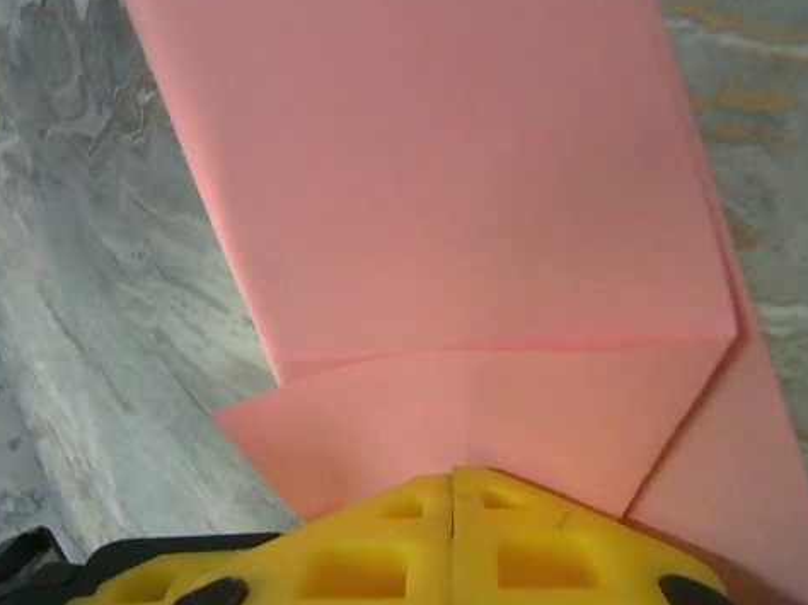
[request] Determine the left-right offset of the paper at pixel (406, 46) from the fingertips.
[reply] left by 0.6 cm
